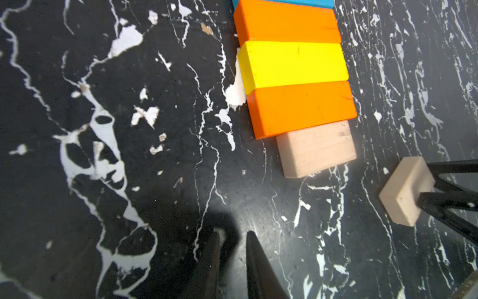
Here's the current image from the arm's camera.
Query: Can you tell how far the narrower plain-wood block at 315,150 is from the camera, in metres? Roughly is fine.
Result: Approximately 0.11m.
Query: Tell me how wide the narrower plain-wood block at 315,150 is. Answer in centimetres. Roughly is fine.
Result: Approximately 3cm.
